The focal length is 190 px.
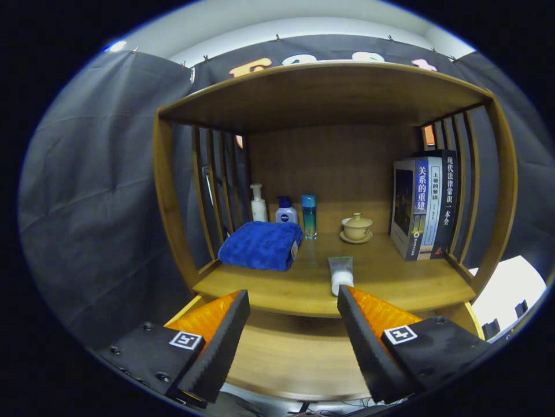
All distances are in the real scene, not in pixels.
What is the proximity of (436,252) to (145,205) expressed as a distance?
1105 millimetres

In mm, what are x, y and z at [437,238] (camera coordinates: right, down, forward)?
(341, 69, 292)

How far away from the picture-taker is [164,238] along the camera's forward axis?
85.0 cm

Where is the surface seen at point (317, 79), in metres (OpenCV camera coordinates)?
(0.051, -0.212, 0.205)

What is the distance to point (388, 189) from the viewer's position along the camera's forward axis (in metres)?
0.48

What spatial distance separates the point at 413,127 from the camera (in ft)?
1.25

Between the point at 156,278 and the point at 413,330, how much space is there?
1.04m

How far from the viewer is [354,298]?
11.3 centimetres

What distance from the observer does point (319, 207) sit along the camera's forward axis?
56.6 centimetres

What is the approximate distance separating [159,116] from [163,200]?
181mm

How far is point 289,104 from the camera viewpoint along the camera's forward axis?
313 mm

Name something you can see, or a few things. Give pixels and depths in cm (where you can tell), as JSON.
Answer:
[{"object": "small tube", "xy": [341, 274], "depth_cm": 29.7}, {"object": "open drawer", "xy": [292, 358]}, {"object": "countertop", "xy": [408, 284], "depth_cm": 25.7}]

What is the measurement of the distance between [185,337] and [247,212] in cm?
52.5

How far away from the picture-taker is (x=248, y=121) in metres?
0.41

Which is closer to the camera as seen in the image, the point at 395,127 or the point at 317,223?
the point at 395,127

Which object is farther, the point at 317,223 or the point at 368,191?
the point at 317,223

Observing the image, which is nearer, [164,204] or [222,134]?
[164,204]

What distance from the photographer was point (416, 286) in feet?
0.80
